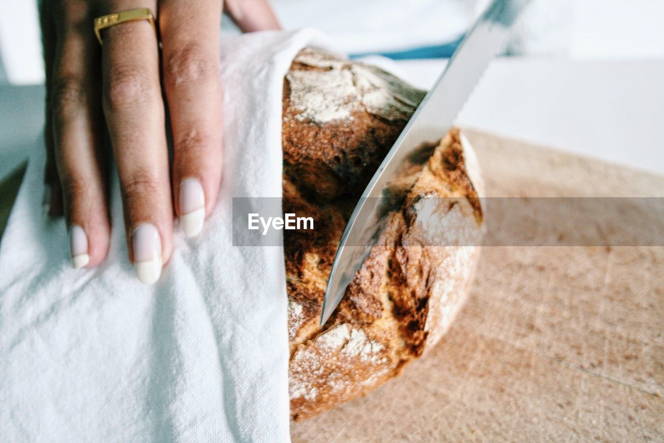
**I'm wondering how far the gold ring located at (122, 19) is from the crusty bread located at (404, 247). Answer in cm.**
12.9 centimetres

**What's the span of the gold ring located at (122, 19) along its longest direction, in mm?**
21 millimetres

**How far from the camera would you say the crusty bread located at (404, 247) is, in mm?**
203 millimetres

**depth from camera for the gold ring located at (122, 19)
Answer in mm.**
213 millimetres

